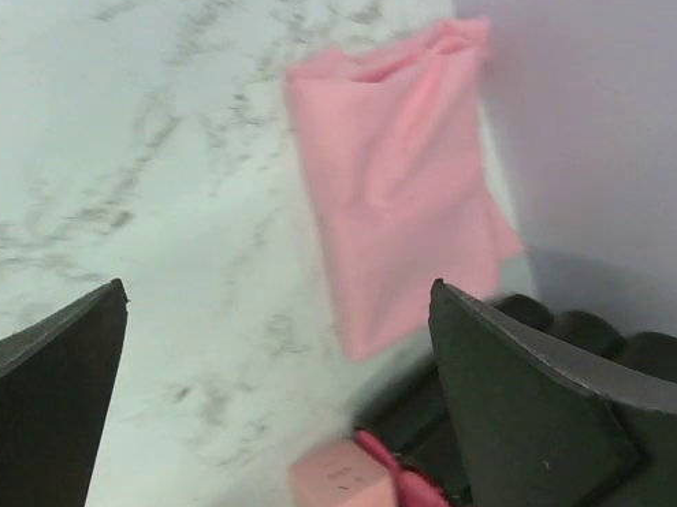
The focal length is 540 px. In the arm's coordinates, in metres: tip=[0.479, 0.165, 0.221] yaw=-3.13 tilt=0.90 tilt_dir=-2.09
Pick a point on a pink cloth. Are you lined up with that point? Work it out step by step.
Pink cloth: pixel (409, 216)
Spot straight below the gripper: (96, 224)
Error right in the image ≈ 0.231 m
Error up in the image ≈ -0.007 m
Image right, in the arm's axes = (cos(yaw), sin(yaw)) = (cos(-3.13), sin(-3.13)) = (-1.000, -0.012)
Image up, in the arm's axes = (-sin(yaw), cos(yaw)) = (0.012, -1.000)
Move = error right * image right + error up * image up = 0.231 * (-1.000, -0.012) + (-0.007) * (0.012, -1.000) = (-0.231, 0.004) m
Target = tip + move = (0.479, 0.165) + (-0.231, 0.004) = (0.248, 0.169) m
Length of the move = sqrt((-0.231)^2 + 0.004^2) = 0.231 m
Lined up (within 0.02 m)? 0.231 >= 0.02, so no
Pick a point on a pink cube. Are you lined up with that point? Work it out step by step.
Pink cube: pixel (342, 489)
Spot straight below the gripper: (96, 224)
Error right in the image ≈ 0.151 m
Error up in the image ≈ -0.199 m
Image right, in the arm's axes = (cos(yaw), sin(yaw)) = (cos(-3.13), sin(-3.13)) = (-1.000, -0.012)
Image up, in the arm's axes = (-sin(yaw), cos(yaw)) = (0.012, -1.000)
Move = error right * image right + error up * image up = 0.151 * (-1.000, -0.012) + (-0.199) * (0.012, -1.000) = (-0.153, 0.197) m
Target = tip + move = (0.479, 0.165) + (-0.153, 0.197) = (0.326, 0.362) m
Length of the move = sqrt((-0.153)^2 + 0.197^2) = 0.249 m
Lined up (within 0.02 m)? 0.249 >= 0.02, so no
